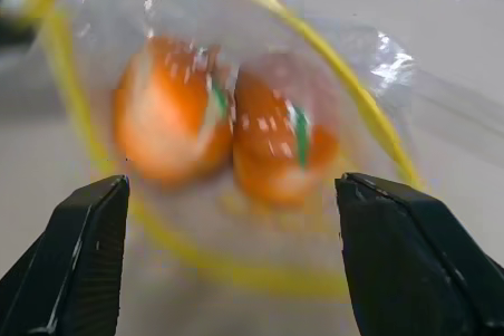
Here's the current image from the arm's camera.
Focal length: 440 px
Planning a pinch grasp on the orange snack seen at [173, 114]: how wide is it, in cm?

4.5 cm

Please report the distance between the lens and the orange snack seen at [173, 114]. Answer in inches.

6.0 in

